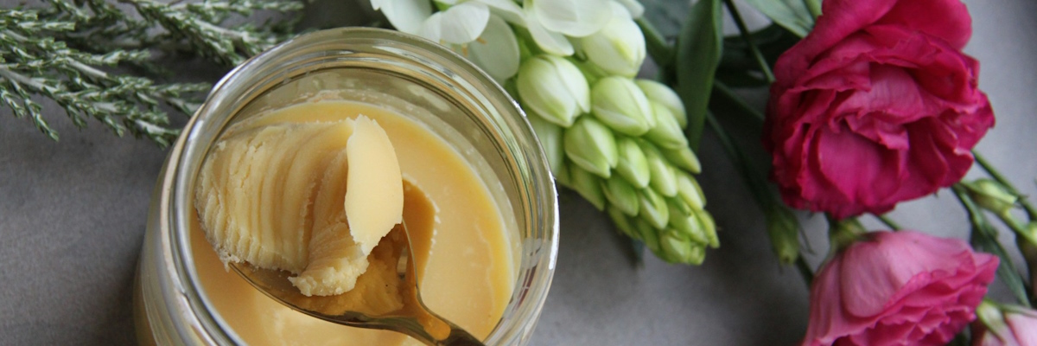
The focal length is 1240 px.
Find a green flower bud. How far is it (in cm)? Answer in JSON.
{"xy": [553, 89], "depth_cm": 27.6}
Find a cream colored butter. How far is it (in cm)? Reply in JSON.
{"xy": [302, 199], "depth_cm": 23.2}
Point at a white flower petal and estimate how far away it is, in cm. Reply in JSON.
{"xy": [496, 50], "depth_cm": 27.9}
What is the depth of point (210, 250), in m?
0.231
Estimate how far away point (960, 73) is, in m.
0.280
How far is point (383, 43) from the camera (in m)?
0.245
